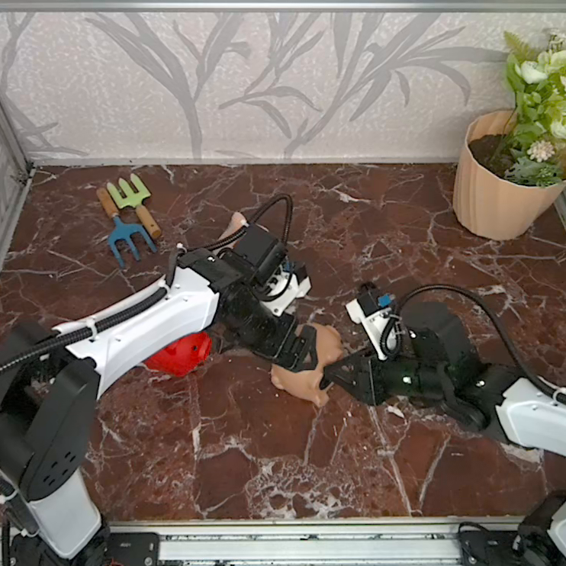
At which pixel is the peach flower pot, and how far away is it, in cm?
(489, 203), 100.4 cm
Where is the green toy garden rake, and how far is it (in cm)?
(136, 198), 115.9 cm
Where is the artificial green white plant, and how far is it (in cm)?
(561, 103), 88.9 cm
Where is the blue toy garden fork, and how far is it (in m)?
(120, 231), 1.100 m
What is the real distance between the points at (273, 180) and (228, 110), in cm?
17.4
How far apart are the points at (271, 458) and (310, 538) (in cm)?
11.7
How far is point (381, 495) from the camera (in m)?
0.807
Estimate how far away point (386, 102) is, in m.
1.160
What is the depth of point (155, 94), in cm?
113.7
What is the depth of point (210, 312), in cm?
61.3
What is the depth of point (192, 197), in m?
1.176
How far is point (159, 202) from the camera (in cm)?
116.2
